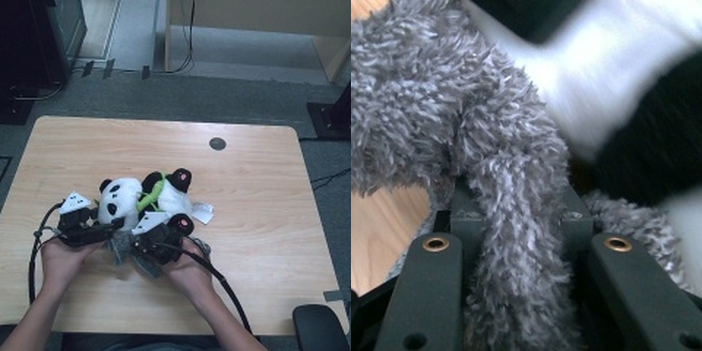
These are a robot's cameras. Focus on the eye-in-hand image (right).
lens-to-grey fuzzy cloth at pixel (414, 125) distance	0.09 metres.
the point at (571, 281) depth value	0.08 metres.
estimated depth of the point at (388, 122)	0.09 metres.
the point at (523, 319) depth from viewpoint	0.07 metres.
